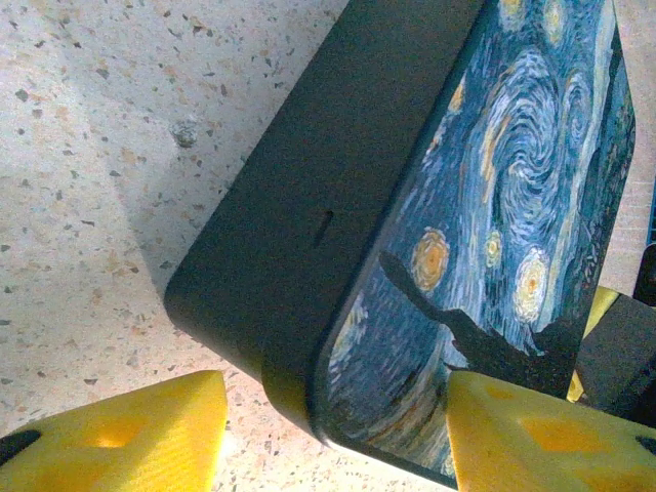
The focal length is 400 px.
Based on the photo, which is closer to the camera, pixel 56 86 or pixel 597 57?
pixel 56 86

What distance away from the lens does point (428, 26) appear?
0.326ft

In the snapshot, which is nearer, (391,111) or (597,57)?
(391,111)

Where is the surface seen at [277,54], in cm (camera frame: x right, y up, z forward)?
(-1.8, 6.7, 14.0)

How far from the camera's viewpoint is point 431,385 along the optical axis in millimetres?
88

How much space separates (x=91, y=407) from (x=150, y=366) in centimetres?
5.1

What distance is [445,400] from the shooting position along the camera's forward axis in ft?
0.301

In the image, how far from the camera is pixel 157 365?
122 mm

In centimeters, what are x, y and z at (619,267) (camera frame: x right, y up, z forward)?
(34.8, -2.6, 47.0)

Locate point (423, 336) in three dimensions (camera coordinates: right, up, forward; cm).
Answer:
(2.0, -1.9, 8.4)

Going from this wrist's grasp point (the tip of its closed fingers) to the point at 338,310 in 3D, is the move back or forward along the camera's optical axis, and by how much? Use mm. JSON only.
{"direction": "back", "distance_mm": 24}

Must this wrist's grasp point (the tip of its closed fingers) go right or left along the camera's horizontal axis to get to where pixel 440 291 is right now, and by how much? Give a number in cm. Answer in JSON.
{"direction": "right", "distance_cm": 2.3}

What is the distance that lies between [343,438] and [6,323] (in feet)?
0.286

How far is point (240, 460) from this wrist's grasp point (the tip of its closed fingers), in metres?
0.076

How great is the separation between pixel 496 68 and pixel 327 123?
0.143 feet

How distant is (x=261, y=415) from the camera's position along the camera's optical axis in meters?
0.149

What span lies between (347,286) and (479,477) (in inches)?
1.71

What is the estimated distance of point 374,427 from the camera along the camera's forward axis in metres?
0.076

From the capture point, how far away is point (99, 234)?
10.9 cm

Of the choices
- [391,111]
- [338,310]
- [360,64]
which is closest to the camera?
[338,310]

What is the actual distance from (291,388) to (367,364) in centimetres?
1.5

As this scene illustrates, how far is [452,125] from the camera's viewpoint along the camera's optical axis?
0.274 feet

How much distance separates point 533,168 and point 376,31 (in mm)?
62

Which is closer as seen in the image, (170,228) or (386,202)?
(386,202)

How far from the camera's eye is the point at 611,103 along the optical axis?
0.154 meters

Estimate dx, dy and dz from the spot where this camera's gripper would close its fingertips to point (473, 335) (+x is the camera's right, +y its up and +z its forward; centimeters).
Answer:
(3.4, 1.2, 0.4)

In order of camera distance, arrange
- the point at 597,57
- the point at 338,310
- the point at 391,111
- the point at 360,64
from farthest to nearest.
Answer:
the point at 597,57 → the point at 360,64 → the point at 391,111 → the point at 338,310
